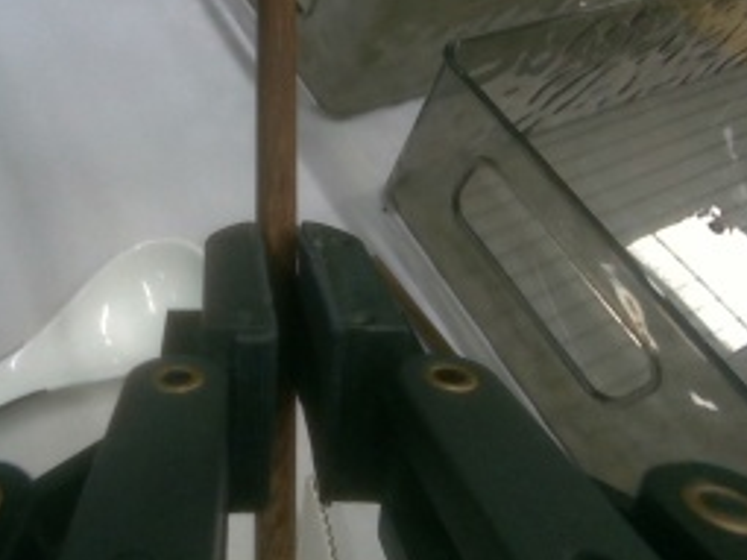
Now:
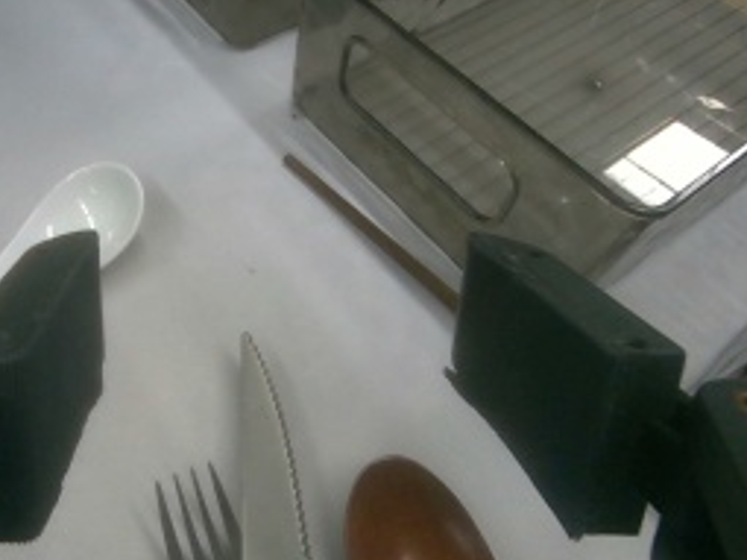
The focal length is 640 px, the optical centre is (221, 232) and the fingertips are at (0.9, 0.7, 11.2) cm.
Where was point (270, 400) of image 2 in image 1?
out of view
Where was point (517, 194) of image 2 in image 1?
[655, 388]
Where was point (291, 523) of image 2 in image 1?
out of view
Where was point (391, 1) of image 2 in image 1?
[516, 102]
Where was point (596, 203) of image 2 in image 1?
out of view
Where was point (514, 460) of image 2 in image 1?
out of view
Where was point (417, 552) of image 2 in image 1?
out of view
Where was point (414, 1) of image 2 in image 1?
[536, 104]
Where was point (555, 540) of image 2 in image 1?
out of view
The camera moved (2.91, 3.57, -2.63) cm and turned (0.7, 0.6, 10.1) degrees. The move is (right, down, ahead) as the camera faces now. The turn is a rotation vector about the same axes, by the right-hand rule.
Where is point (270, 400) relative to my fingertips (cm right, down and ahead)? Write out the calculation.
Same point in image 1: out of view, so can't triangulate
Depth ~ 20.2 cm
Right of the camera = (x - centre x) * depth / focal length = (270 - 221) * 20.2 / 640 = 1.5 cm
Down from the camera = (y - centre y) * depth / focal length = (400 - 232) * 20.2 / 640 = 5.3 cm
From the fingertips = (right, down, depth) - fingertips = (1.5, 5.3, 20.2) - (0.9, 0.7, 11.2) = (0.6, 4.6, 9.0) cm
Is that point where the fingertips would close? no
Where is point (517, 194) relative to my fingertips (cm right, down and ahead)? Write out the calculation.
Same point in image 1: (655, 388)
Lens distortion: small
With the camera's turn undone = (655, 388) rotated by (-0.7, -0.6, -10.1) degrees = (667, 317)
Shift in x = 667 - 517 = 150 px
Pixels from centre = 667 - 221 = 446 px
Depth = (focal length * move right - pixels from centre * move ahead) / shift = (640 * 2.91 - 446 * (-2.63)) / 150 = (1862.4 - (-1172.98)) / 150 = 3035.38 / 150 = 20.2 cm
Right of the camera = (x - centre x) * depth / focal length = (517 - 221) * 20.2 / 640 = 9.3 cm
Down from the camera = (y - centre y) * depth / focal length = (194 - 232) * 20.2 / 640 = -1.2 cm
From the fingertips = (right, down, depth) - fingertips = (9.3, -1.2, 20.2) - (0.9, 0.7, 11.2) = (8.4, -1.9, 9.0) cm
Is that point where the fingertips would close? no
